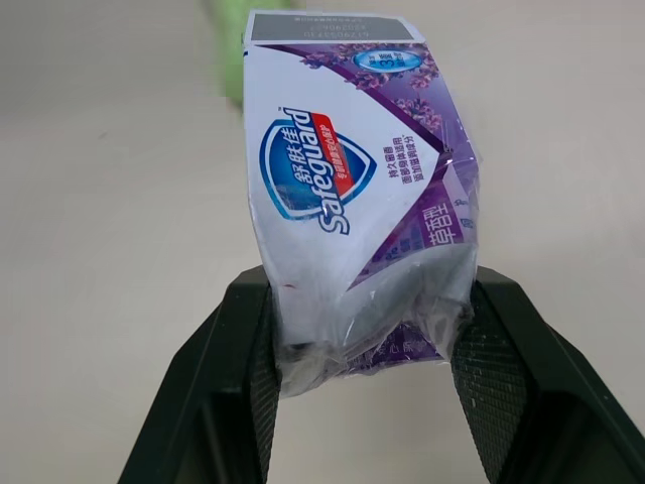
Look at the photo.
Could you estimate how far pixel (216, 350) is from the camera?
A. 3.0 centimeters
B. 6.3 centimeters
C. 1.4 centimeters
B
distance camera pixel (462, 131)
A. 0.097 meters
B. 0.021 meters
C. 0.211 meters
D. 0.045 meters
A
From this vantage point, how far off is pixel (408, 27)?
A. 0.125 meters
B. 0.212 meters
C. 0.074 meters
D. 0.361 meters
A
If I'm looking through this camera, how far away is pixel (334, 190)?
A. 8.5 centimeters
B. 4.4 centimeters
A
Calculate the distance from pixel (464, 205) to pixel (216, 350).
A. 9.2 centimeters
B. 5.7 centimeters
B
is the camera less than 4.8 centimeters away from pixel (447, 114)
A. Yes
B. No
B
